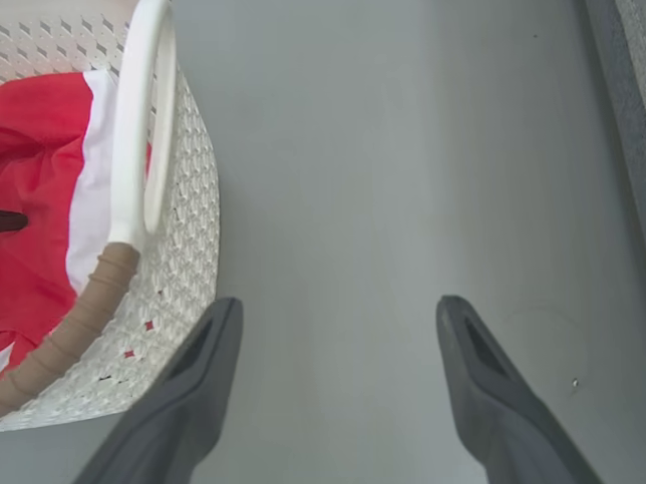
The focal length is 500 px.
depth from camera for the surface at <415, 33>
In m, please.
I'd estimate 0.384 meters.
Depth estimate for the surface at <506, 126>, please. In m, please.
Looks like 0.343 meters.
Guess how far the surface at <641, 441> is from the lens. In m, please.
About 0.253 meters.
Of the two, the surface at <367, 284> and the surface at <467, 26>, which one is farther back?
The surface at <467, 26>, it's more distant.
